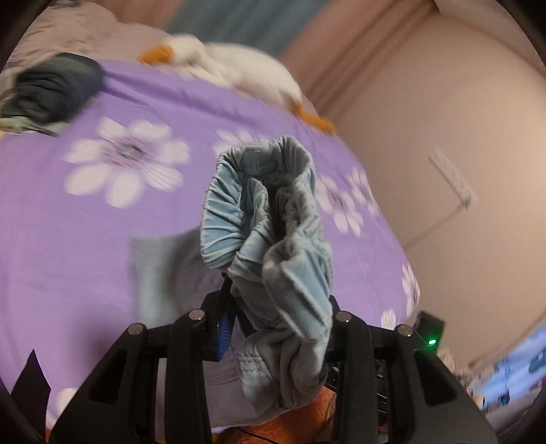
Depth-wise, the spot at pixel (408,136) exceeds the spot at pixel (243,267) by 1.01 m.
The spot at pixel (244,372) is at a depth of 0.07 m.
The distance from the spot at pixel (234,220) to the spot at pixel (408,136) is 1.46 m.
